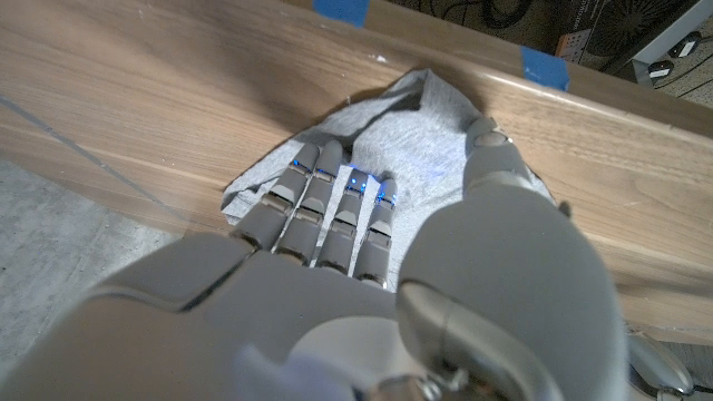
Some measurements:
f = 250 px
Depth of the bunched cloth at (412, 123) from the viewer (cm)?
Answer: 14.2cm
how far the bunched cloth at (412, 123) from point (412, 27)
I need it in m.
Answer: 0.043m
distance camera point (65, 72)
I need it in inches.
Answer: 7.0in
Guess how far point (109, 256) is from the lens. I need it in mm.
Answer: 634mm
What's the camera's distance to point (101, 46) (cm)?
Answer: 14.9cm
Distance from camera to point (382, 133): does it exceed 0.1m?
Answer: yes
